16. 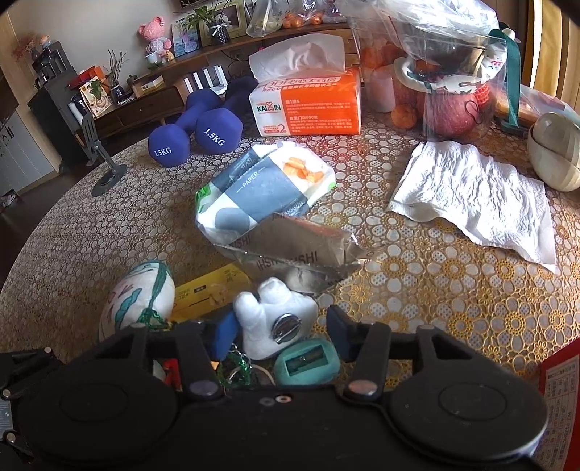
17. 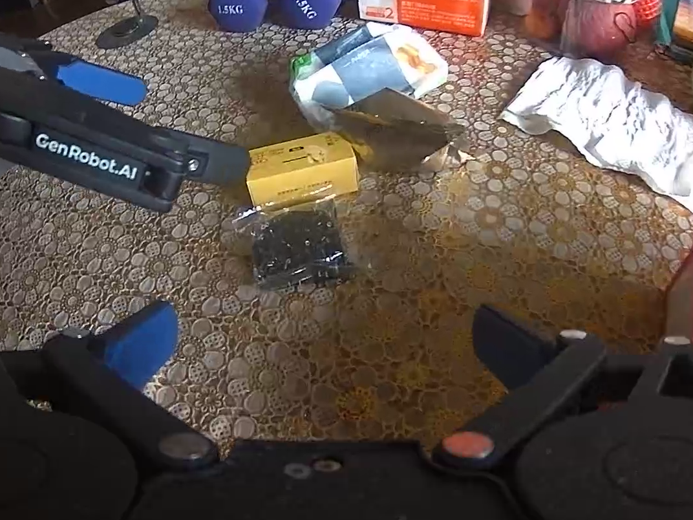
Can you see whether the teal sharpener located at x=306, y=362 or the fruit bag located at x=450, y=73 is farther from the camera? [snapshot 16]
The fruit bag.
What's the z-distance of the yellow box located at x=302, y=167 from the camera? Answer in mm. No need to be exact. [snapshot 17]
299 millimeters.
